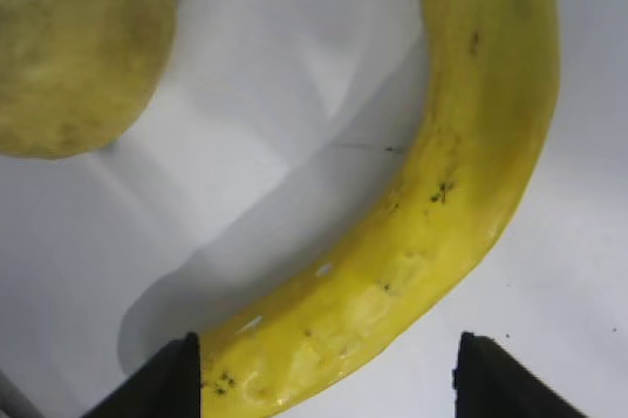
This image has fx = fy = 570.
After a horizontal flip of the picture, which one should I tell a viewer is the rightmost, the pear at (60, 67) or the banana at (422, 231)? The pear.
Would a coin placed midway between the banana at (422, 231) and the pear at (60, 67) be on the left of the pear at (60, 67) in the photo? No.
